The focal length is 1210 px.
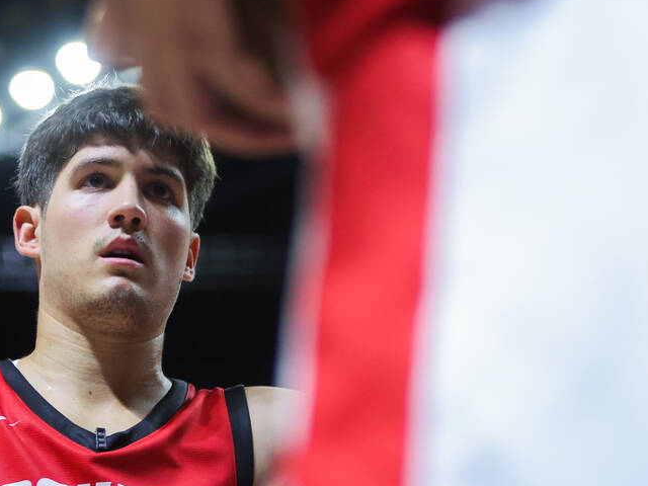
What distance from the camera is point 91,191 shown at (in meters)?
1.97

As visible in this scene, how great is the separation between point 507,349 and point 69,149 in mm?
1669

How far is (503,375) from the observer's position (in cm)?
43

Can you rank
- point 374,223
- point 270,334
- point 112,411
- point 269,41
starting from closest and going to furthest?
1. point 374,223
2. point 269,41
3. point 112,411
4. point 270,334

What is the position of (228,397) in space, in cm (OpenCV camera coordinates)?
(-16, 26, 203)

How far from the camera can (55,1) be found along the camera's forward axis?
4581 mm

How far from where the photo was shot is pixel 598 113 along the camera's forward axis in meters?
0.45

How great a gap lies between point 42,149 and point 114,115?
0.53 ft

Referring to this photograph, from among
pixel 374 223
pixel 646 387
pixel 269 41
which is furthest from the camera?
pixel 269 41

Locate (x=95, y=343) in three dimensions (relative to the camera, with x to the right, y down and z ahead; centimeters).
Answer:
(-37, 16, 197)

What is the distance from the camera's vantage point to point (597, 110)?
0.45m

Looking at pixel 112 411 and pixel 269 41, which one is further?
pixel 112 411

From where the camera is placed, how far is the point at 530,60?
470 millimetres

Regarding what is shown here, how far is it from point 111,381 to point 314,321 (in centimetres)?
151

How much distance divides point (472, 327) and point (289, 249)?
5348 mm

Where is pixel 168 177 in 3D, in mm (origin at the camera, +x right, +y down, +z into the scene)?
(-258, -109, 2008)

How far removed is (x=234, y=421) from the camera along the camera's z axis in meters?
1.97

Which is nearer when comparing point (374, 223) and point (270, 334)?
point (374, 223)

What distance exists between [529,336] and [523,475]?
49 millimetres

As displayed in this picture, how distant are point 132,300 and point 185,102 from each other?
1315mm

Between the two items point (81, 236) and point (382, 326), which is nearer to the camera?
point (382, 326)

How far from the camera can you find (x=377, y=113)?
51 centimetres

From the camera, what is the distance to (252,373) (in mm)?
6000
